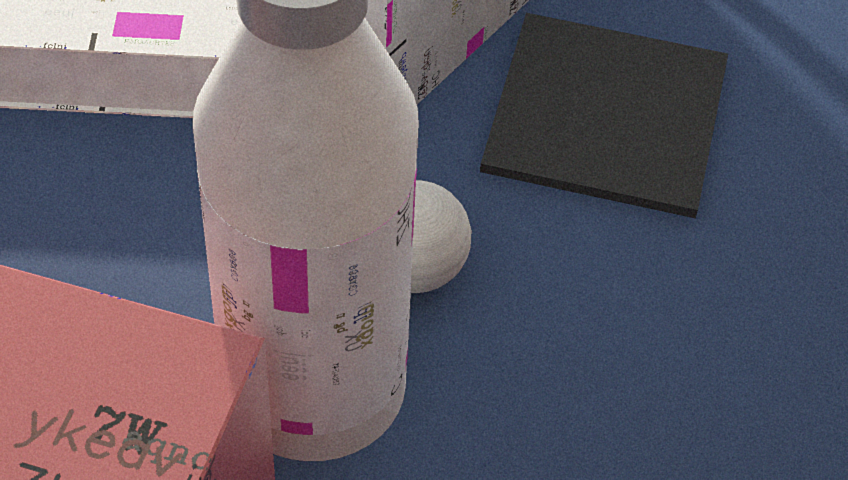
<question>Range to the tile @ (607,115)?</question>
<answer>The depth of the tile @ (607,115) is 57.8 cm.</answer>
<question>Range to point (181,332)?</question>
<answer>The depth of point (181,332) is 43.3 cm.</answer>
<question>Range to point (409,47)?</question>
<answer>The depth of point (409,47) is 55.4 cm.</answer>
<question>Range to point (286,388)?</question>
<answer>The depth of point (286,388) is 46.8 cm.</answer>
